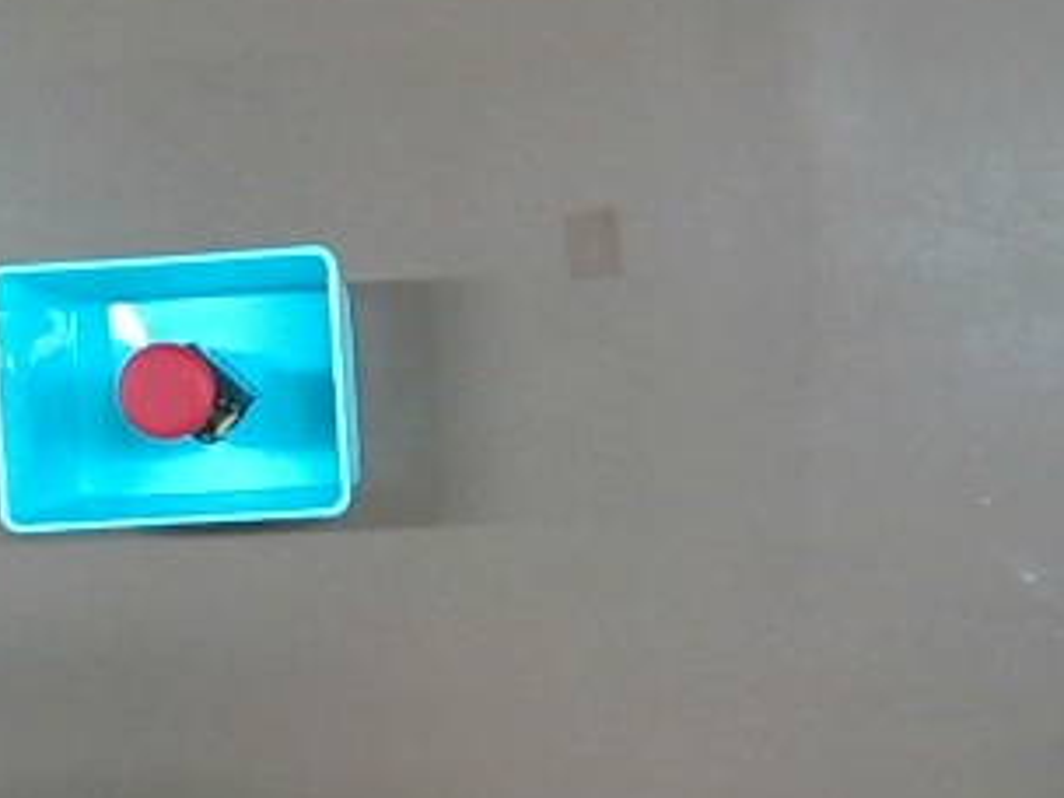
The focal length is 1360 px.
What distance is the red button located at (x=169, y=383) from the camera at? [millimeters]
~535 millimeters
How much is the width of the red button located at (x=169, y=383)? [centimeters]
~3.9 centimeters
